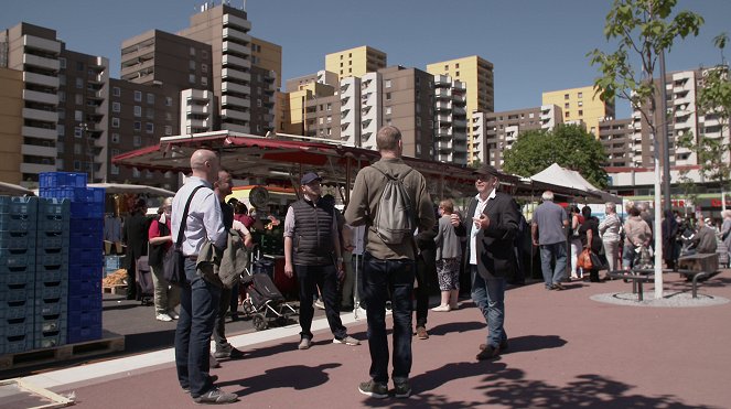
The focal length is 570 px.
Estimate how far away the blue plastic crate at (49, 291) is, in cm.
604.7
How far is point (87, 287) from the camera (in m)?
6.31
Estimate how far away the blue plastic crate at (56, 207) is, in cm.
612.1
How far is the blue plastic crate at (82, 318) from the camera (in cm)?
631.6
